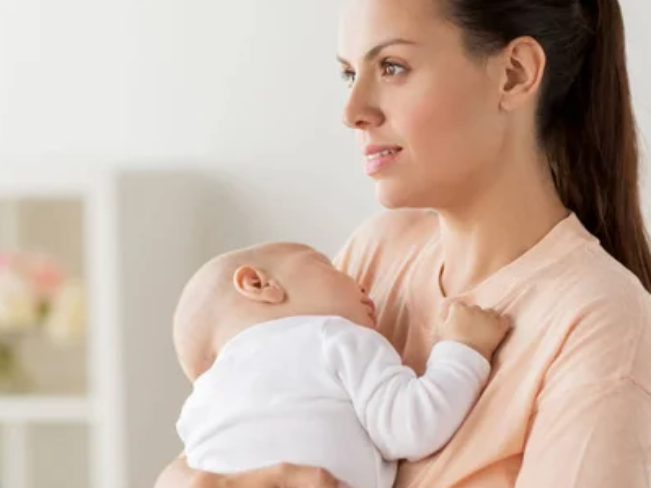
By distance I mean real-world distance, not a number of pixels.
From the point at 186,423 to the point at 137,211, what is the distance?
1578mm

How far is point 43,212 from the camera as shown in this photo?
10.3 ft

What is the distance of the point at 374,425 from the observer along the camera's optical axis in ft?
4.78

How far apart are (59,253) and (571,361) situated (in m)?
1.96

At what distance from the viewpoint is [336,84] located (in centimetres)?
317

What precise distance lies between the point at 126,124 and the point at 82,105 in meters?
0.13

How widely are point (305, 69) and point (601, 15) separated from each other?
1700 millimetres

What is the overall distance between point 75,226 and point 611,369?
1.97 metres

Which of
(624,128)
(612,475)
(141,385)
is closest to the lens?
(612,475)

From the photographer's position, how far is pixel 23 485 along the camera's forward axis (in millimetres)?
3272

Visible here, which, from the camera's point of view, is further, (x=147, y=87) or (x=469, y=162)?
(x=147, y=87)

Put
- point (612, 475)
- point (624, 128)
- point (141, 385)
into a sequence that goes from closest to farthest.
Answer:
point (612, 475), point (624, 128), point (141, 385)

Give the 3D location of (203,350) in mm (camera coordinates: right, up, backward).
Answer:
(-143, -124, -1674)

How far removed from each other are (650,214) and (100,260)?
115 centimetres

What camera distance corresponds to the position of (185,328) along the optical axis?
1675mm

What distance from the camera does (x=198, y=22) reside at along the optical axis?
11.0ft

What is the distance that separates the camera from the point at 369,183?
313cm

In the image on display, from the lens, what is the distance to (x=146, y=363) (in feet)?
10.3

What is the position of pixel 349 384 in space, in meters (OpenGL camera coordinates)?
(0.03, -0.15, -1.48)

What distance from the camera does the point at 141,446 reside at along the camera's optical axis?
3.11 m

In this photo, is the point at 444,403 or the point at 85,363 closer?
the point at 444,403

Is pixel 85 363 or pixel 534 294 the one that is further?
pixel 85 363

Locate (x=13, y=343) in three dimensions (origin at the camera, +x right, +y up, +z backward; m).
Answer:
(-0.70, -0.22, -3.21)
